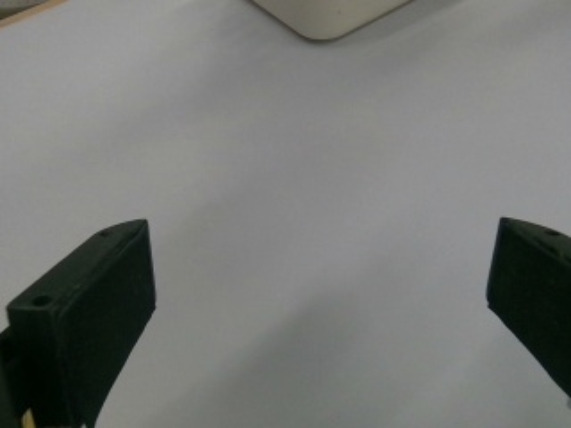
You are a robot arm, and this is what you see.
<question>How far from the camera would you say the spot at (525, 156) is (centimetres)? Answer in JSON.</question>
<answer>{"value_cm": 18.1}</answer>
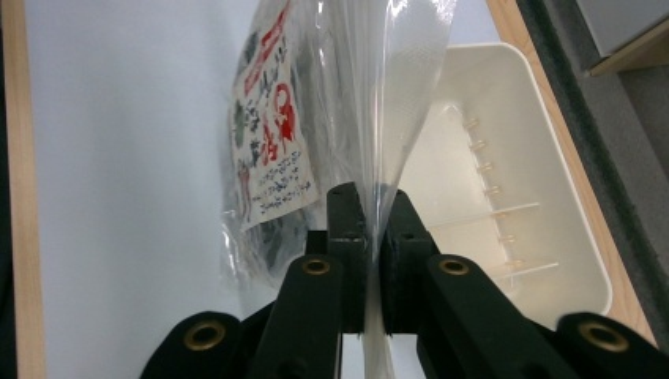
<question>How far from the camera would you say the spot at (485, 135) is (centimetres)? Answer in JSON.</question>
<answer>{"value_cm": 35.1}</answer>
